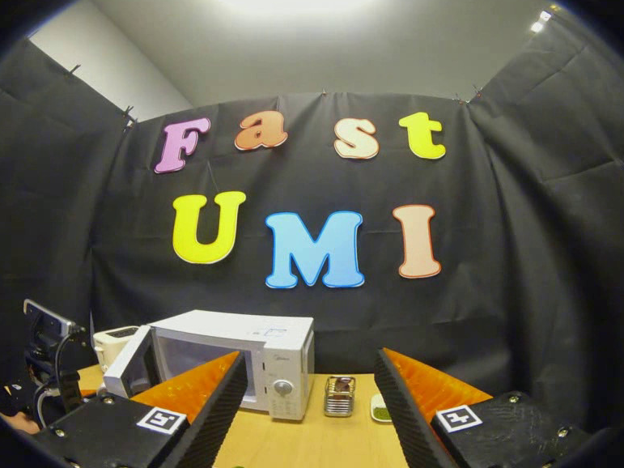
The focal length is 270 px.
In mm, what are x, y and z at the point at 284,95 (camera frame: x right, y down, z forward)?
(-131, -758, 1080)

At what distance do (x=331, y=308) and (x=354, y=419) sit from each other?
45.3 centimetres

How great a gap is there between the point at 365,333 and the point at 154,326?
674 millimetres

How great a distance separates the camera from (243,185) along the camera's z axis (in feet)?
3.220

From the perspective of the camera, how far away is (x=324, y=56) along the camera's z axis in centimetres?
172.5

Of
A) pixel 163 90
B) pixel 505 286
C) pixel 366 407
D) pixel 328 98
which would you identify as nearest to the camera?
pixel 366 407

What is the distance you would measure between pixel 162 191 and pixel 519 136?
4.876 feet

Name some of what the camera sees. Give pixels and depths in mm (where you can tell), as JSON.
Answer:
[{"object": "microwave", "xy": [277, 355], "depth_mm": 476}, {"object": "open door", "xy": [125, 364]}]

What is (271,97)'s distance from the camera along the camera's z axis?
42.56 inches

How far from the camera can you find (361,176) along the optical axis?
95.6cm

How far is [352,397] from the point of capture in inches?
19.30

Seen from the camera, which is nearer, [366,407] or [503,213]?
[366,407]

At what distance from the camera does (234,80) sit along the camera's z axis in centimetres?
203.4

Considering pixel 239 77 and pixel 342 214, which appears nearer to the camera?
pixel 342 214

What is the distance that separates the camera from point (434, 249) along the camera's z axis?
0.868 meters

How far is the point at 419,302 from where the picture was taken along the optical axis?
0.831 meters

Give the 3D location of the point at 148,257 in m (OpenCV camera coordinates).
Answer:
(-0.693, 0.102, 0.942)

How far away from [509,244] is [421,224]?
36.1 cm
